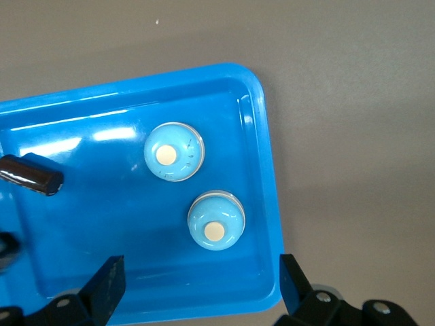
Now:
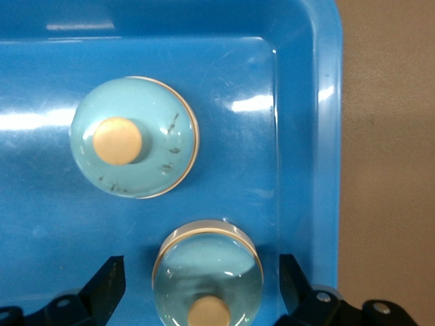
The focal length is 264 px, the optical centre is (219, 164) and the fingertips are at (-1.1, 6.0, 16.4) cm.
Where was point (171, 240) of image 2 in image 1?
[196, 200]
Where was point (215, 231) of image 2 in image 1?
[217, 194]
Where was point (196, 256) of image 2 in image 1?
[207, 205]
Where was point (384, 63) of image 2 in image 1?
[299, 95]
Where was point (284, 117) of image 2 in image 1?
[246, 133]
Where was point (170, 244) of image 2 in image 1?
[196, 202]
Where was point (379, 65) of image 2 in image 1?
[296, 97]
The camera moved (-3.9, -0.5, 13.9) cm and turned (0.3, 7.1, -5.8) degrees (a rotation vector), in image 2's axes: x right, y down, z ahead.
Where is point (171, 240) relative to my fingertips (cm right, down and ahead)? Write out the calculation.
Match in image 1: (196, 200)
Lens distortion: small
Without the rotation = (196, 200) rotated by (-0.3, -7.1, 5.8) degrees = (159, 198)
Shift in y = 198 − 240 = -42 px
Pixels from centre = 198 − 164 = 34 px
Depth = (focal length × move down − pixels from centre × move ahead) ÷ shift = (264 × (-0.5) − 34 × 13.9) ÷ (-42) = (-132 − 472.6) ÷ (-42) = -604.6 ÷ (-42) = 14.4 cm
Right of the camera = (x − centre x) × depth ÷ focal length = (171 − 219) × 14.4 ÷ 264 = -2.6 cm
Down from the camera = (y − centre y) × depth ÷ focal length = (240 − 164) × 14.4 ÷ 264 = 4.1 cm
From the fingertips = (right, down, depth) − fingertips = (-2.6, 4.1, 14.4) − (-1.1, 6.0, 16.4) = (-1.5, -1.9, -2.0) cm
Between the fingers? no
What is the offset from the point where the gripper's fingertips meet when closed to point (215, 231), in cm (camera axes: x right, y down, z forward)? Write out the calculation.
Match in image 1: (217, 194)
Lens distortion: small
Without the rotation = (217, 194) rotated by (-0.3, -7.1, 5.8) degrees = (181, 194)
Shift in y = 194 − 231 = -37 px
Pixels from centre = 194 − 164 = 30 px
Depth = (focal length × move down − pixels from centre × move ahead) ÷ shift = (264 × (-0.5) − 30 × 13.9) ÷ (-37) = (-132 − 417) ÷ (-37) = -549 ÷ (-37) = 14.8 cm
Right of the camera = (x − centre x) × depth ÷ focal length = (215 − 219) × 14.8 ÷ 264 = -0.2 cm
Down from the camera = (y − centre y) × depth ÷ focal length = (231 − 164) × 14.8 ÷ 264 = 3.8 cm
From the fingertips = (right, down, depth) − fingertips = (-0.2, 3.8, 14.8) − (-1.1, 6.0, 16.4) = (0.9, -2.2, -1.6) cm
Between the fingers? no
